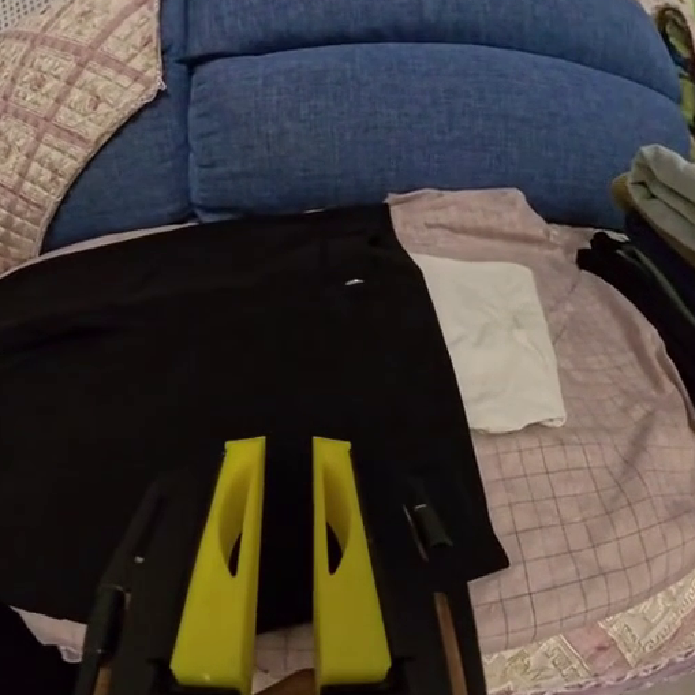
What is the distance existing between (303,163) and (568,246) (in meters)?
0.659

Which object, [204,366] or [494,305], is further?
[494,305]

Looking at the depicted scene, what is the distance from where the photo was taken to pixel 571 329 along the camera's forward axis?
0.602 metres

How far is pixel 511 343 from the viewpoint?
508 millimetres

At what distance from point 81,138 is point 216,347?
893mm

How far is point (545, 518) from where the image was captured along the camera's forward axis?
1.079 ft

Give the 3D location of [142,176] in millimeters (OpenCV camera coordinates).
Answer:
(-543, -508, 959)

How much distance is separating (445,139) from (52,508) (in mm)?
1042

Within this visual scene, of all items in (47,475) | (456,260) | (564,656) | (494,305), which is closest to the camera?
(564,656)

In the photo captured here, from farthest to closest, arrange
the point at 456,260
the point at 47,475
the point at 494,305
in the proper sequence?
the point at 456,260 → the point at 494,305 → the point at 47,475

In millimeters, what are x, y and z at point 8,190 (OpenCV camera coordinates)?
(-977, -558, 864)

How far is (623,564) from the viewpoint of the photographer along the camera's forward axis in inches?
10.97

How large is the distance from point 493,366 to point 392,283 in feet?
0.538

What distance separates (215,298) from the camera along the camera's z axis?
0.553 meters

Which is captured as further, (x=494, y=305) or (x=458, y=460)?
(x=494, y=305)

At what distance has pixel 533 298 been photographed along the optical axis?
2.133 feet

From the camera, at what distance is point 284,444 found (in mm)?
372

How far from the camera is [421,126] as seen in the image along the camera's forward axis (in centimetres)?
87.4

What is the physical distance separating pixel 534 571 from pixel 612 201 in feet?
3.518

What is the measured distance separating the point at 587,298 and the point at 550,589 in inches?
23.15

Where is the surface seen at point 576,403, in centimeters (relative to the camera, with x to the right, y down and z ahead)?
(30.4, 5.7, 46.3)

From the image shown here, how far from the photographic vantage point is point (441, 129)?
2.867ft
